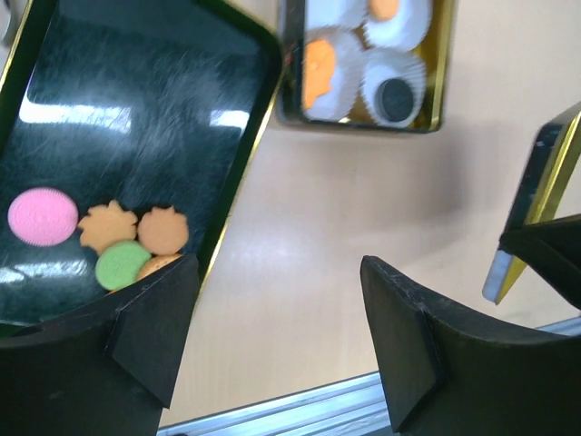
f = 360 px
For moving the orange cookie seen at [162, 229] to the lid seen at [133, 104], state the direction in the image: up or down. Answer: up
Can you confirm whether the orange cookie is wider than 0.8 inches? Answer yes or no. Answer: yes
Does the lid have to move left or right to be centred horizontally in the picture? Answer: right
